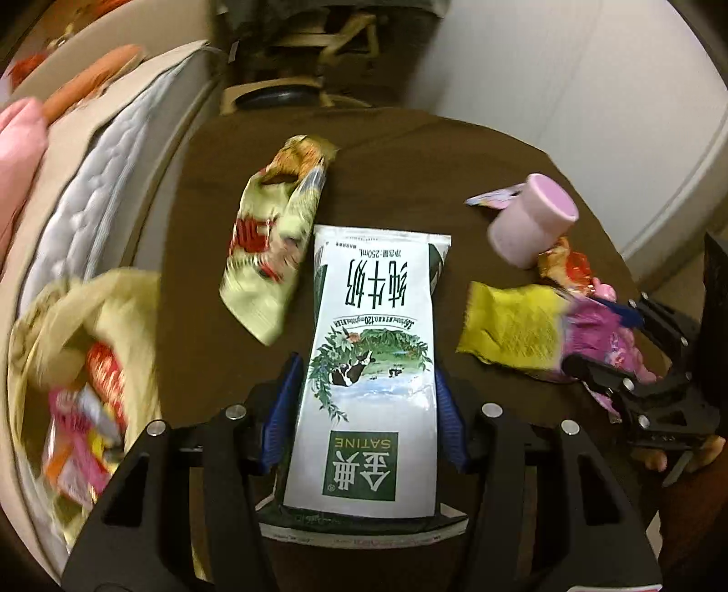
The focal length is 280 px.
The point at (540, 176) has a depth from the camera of 17.2 cm.
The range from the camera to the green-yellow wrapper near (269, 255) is 14.5 cm.
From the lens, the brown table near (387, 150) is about 24.1 cm away.
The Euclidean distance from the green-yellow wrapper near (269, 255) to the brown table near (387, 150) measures 16.6 cm.
